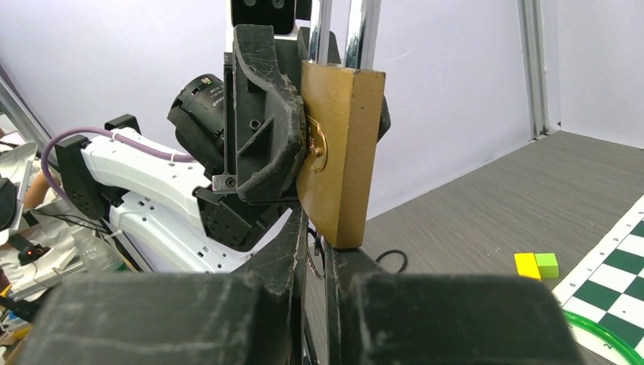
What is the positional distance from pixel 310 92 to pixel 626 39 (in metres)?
0.766

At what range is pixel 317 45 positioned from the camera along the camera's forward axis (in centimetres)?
12.2

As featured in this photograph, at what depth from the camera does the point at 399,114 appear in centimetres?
75.8

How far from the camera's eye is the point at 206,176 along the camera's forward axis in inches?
12.35

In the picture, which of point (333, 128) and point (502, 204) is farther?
point (502, 204)

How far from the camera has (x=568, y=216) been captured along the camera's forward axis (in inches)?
21.33

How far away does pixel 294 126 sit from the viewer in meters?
0.106

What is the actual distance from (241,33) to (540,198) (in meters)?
0.625

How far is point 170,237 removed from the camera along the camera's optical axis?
0.432 metres

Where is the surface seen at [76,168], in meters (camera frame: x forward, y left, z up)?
(0.380, 0.290, 0.018)

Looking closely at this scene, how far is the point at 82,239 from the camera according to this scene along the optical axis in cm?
69.3

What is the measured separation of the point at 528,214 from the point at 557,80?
0.386 meters

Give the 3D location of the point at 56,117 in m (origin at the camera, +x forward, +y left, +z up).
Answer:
(0.594, 0.489, 0.121)

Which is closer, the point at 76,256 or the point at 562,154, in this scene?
the point at 562,154

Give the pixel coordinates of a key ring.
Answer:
[313,261]

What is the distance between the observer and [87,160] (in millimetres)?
381

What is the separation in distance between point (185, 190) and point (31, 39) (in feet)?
1.565

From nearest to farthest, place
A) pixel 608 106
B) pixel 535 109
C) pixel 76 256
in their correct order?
1. pixel 608 106
2. pixel 535 109
3. pixel 76 256
